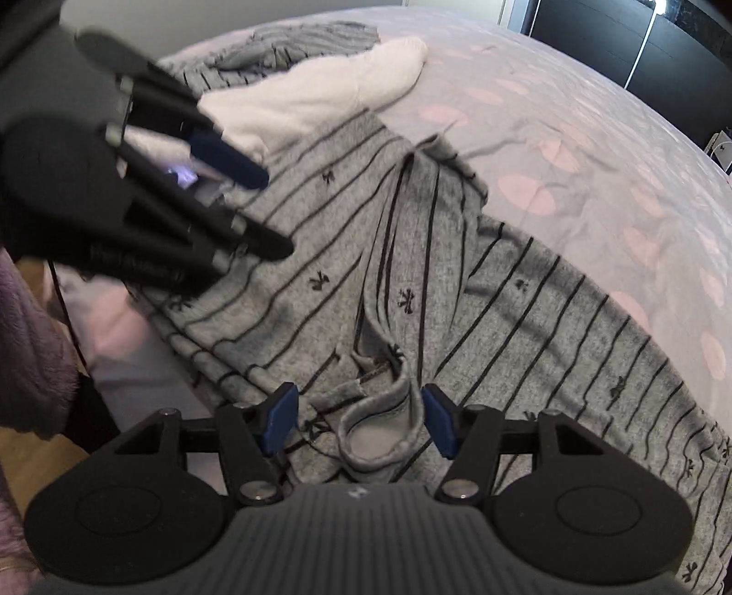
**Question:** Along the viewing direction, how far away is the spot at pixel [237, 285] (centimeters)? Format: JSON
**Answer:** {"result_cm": 23.6}

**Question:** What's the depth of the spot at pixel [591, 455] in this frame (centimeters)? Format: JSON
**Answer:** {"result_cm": 6.0}

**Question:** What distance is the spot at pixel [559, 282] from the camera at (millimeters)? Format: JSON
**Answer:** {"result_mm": 238}

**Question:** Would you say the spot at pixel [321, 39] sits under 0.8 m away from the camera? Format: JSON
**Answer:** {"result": true}

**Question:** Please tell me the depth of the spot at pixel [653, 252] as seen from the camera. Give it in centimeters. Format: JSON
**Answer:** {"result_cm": 31.2}

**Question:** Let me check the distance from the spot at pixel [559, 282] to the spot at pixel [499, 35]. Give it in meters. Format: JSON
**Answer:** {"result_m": 1.196}

